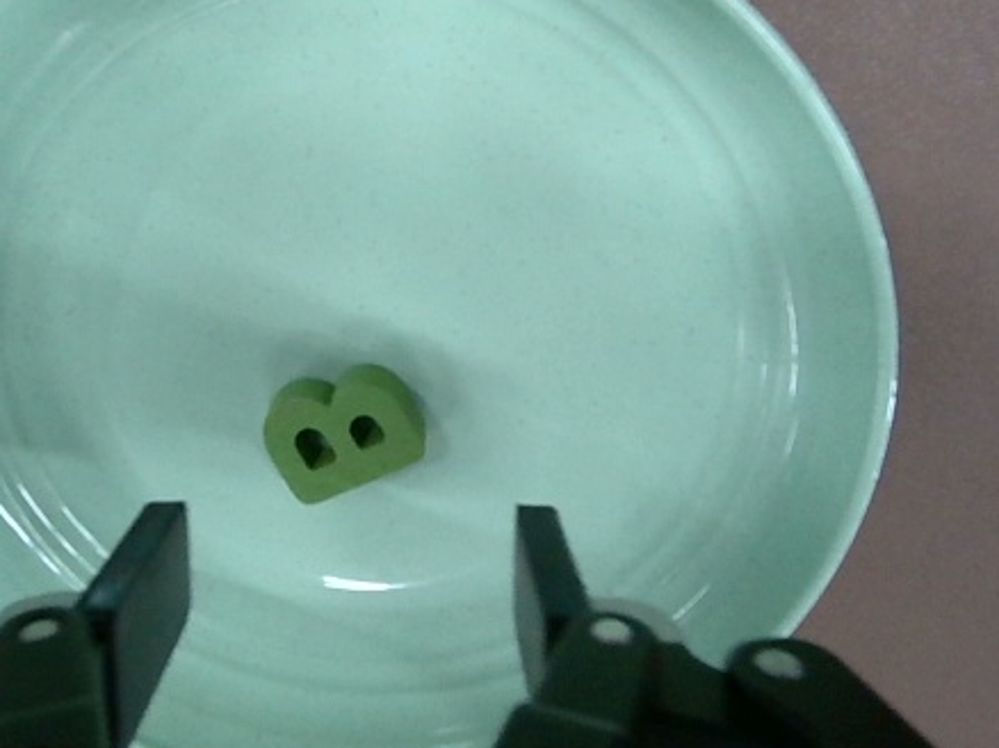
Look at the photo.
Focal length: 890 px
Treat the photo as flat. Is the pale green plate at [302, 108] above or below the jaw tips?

above

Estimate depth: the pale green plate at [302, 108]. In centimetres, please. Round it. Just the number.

17

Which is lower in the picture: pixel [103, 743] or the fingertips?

pixel [103, 743]

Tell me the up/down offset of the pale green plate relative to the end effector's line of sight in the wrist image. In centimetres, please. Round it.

up by 9

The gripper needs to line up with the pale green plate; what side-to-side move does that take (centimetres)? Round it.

left by 1

